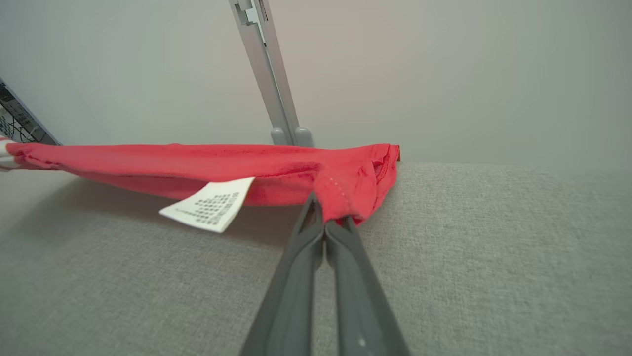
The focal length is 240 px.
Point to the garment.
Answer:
(197, 166)

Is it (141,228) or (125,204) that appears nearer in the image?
(141,228)

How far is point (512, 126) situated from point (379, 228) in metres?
0.463

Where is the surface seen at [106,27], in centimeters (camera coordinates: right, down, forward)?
(-50.6, -36.4, 56.2)

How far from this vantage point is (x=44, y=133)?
93.8cm

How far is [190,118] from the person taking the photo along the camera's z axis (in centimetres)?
68.8

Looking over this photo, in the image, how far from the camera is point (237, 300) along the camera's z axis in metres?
0.151

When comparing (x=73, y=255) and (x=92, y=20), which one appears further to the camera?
(x=92, y=20)

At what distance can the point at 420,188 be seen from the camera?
209mm

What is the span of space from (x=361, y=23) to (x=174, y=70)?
1.522ft

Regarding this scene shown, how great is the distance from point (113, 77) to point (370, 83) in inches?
27.83

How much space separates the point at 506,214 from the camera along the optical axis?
0.568 ft

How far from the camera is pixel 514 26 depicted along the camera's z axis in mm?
367

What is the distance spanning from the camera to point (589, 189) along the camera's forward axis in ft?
0.594

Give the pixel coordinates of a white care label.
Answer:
(210, 203)

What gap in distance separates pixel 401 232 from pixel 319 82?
1.394ft

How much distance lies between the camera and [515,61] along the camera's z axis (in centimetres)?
39.6

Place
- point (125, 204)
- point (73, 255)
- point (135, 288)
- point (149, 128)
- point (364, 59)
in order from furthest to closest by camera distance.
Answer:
point (149, 128)
point (364, 59)
point (125, 204)
point (73, 255)
point (135, 288)

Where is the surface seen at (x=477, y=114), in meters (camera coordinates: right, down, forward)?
(0.315, -0.122, 0.471)
